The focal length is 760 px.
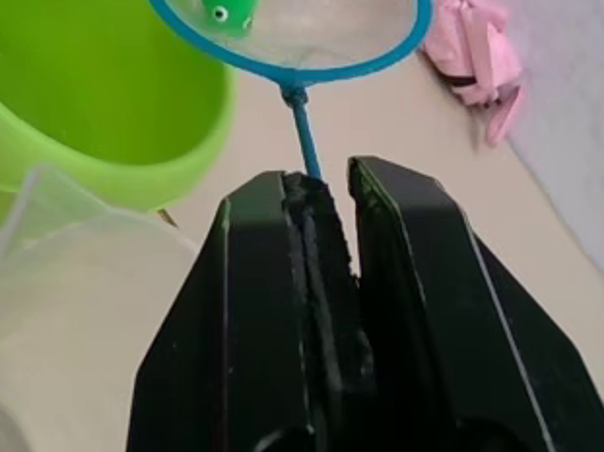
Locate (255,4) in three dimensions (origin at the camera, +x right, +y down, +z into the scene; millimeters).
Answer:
(-12, -55, 186)

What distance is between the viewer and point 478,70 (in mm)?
601

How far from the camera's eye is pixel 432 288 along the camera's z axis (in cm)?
6.6

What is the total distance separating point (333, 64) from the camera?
0.607 feet

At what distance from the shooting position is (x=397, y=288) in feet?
0.22

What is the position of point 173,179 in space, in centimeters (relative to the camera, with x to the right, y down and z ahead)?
(-3.6, -1.3, 21.0)

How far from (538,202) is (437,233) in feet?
2.06

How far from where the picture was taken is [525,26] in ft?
2.05

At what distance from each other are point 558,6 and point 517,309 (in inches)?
23.69

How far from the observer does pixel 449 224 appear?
73 mm

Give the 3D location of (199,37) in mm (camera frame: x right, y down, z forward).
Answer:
(-24, -45, 177)

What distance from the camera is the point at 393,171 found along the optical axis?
0.09 m

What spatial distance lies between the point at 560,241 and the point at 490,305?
25.25 inches

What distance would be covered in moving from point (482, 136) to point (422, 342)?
0.59 m

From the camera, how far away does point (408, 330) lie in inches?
2.53

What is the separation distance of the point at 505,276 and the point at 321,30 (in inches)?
5.19

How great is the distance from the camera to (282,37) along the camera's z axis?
0.609 feet
